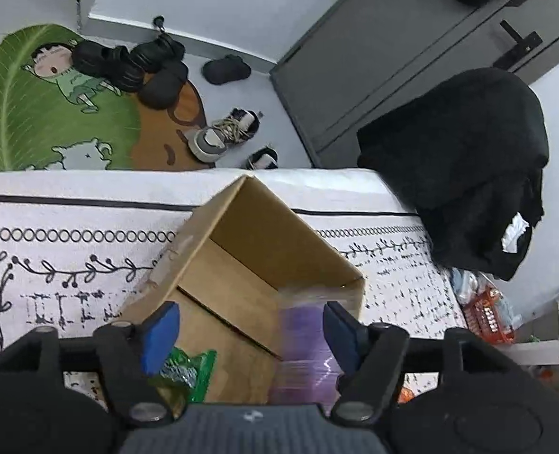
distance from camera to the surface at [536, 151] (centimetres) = 49.9
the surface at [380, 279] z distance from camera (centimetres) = 50.9
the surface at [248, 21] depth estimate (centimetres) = 123.3
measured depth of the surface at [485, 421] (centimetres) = 5.2
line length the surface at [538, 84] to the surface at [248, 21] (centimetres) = 109.6
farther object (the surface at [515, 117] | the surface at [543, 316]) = surface at [543, 316]
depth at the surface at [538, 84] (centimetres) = 81.9
